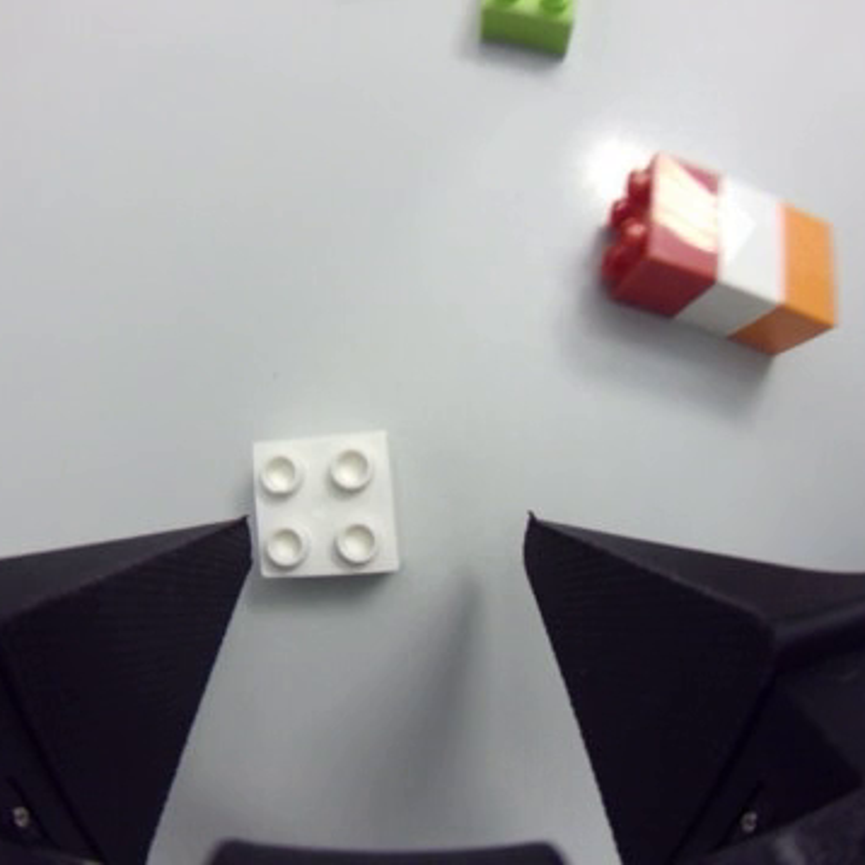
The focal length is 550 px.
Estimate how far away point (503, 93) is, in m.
0.159
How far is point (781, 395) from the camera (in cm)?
13.1
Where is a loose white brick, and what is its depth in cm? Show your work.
Location: (324, 503)
Edge pixels: (317, 437), (327, 575)
Apparent size = sqrt((327 - 317)**2 + (575 - 437)**2) = 138 px
True size ~ 3.1 cm
Depth = focal length * true size / apparent size = 550 * 3.1 / 138 = 12.4 cm
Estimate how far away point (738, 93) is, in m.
0.152
